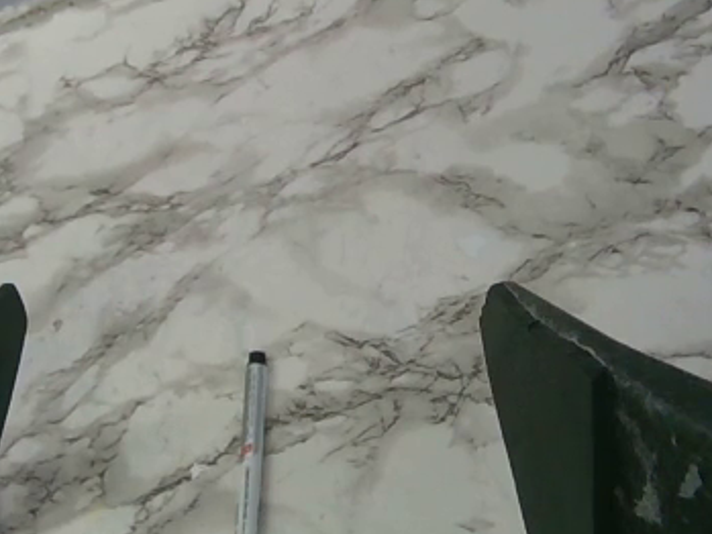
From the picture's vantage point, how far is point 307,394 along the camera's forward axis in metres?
0.401

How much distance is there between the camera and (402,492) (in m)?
0.367

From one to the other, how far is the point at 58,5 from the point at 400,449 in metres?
0.459

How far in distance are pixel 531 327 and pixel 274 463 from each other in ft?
0.931

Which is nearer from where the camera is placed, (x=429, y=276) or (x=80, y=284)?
(x=429, y=276)

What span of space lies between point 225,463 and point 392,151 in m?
0.191

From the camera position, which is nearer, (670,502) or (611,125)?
(670,502)

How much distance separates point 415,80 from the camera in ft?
1.551

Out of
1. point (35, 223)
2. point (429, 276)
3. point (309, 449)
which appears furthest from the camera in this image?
point (35, 223)

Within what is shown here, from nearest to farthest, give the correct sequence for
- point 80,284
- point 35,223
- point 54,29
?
1. point 80,284
2. point 35,223
3. point 54,29

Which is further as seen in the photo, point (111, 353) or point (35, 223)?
point (35, 223)

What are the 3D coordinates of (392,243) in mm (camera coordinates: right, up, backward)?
(19, 13, -426)

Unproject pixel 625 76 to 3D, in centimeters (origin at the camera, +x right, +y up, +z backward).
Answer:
(14.3, 10.2, -43.4)

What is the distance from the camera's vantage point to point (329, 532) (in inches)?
14.47

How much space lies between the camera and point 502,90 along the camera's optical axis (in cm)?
45.2

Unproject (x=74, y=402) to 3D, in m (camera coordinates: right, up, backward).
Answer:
(-0.155, -0.075, -0.435)

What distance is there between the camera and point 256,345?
0.420 m

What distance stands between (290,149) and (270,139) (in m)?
0.018

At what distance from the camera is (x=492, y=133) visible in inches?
17.35

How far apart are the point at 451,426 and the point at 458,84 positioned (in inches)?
7.84

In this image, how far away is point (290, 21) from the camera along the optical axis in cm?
52.6

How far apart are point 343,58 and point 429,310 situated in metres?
0.185

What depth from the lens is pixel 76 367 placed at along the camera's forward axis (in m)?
0.445
